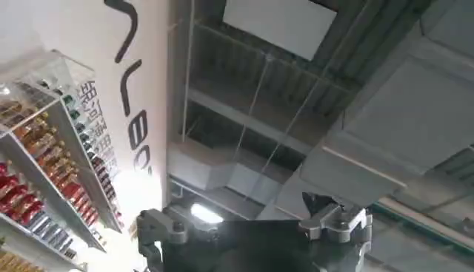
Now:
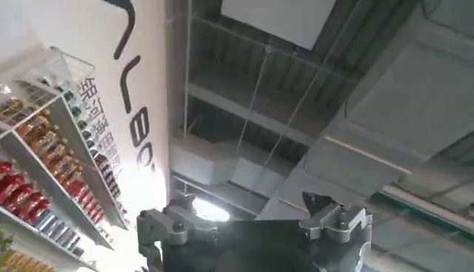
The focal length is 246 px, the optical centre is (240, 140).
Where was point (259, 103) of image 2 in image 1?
[258, 110]
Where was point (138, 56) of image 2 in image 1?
[140, 60]
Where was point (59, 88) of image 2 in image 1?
[59, 91]
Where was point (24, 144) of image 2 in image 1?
[21, 146]
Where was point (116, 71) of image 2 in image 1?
[117, 74]
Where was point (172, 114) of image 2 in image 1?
[171, 118]
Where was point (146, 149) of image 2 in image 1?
[143, 152]
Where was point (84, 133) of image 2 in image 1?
[81, 136]
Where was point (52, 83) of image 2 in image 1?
[51, 86]
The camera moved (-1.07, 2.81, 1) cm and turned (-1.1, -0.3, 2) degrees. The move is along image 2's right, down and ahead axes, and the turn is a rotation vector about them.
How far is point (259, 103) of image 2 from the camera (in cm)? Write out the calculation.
Match in image 1: (258, 110)
Lens distortion: small
With the camera's turn undone = (258, 110) rotated by (1.1, 0.3, -2) degrees = (258, 105)
Disparity in y = 105 - 103 = 2 px, too small to triangulate
Depth by eye: about 398.7 cm
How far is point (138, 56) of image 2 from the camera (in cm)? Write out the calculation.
Match in image 1: (140, 60)
Lens distortion: small
With the camera's turn undone = (140, 60) rotated by (1.1, 0.3, -2) degrees = (138, 58)
Disparity in y = 58 - 56 = 2 px, too small to triangulate
Depth by eye: about 265.3 cm
